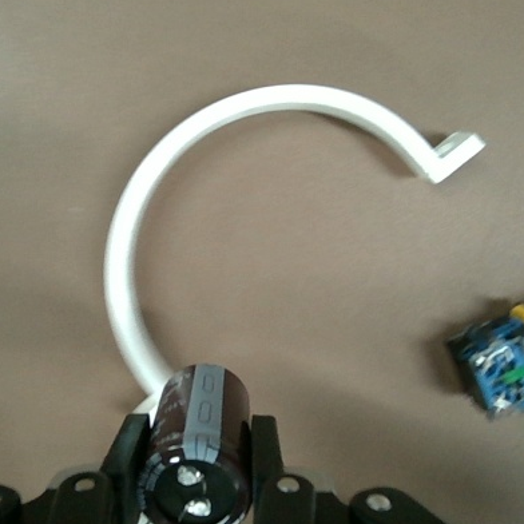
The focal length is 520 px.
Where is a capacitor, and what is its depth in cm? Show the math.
Location: (195, 476)
Edges: (149, 451), (249, 451)
Size in pixels = 249 − 149 = 100 px
Real size ≈ 2.6 cm
Depth = focal length × real size / size in pixels = 520 × 2.6 / 100 = 13.5 cm
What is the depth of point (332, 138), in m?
0.236
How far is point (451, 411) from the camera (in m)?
0.257
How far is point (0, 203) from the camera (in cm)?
23.6
